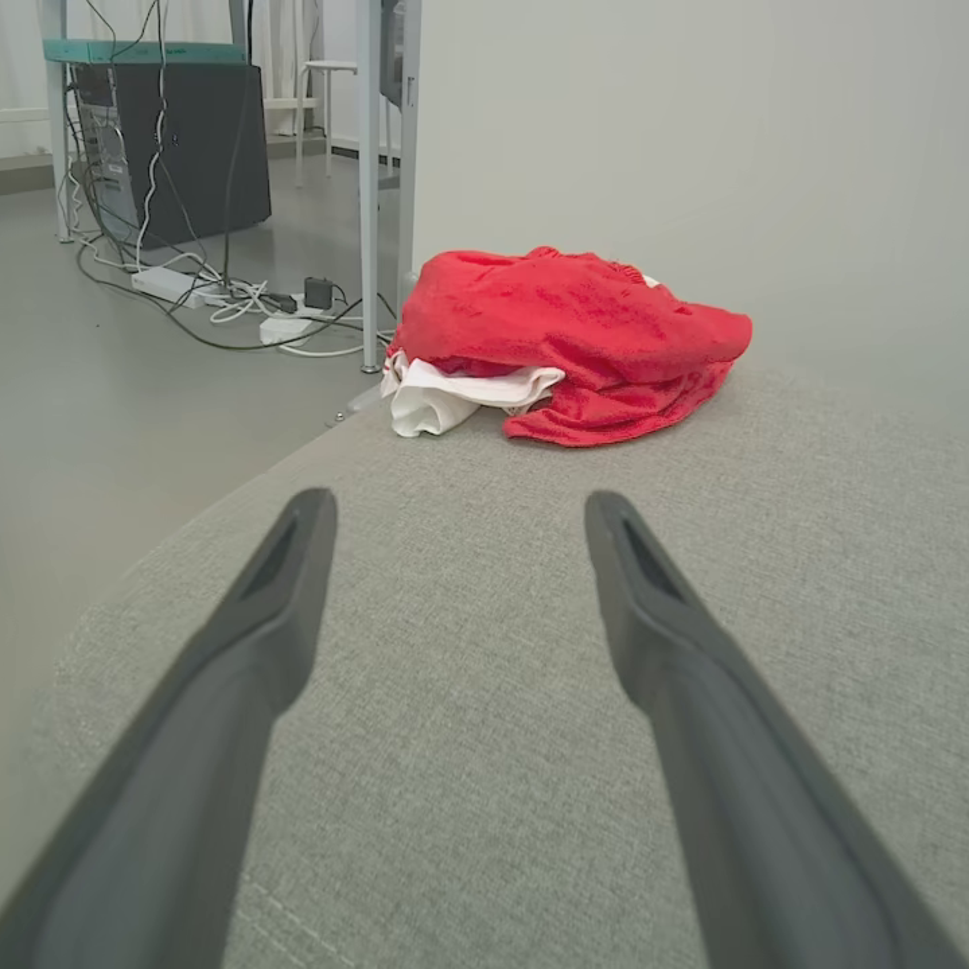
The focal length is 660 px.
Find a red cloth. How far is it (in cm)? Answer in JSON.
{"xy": [545, 307], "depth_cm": 37.5}
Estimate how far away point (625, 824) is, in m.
0.194
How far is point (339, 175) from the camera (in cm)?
249.3
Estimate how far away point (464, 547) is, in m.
0.288
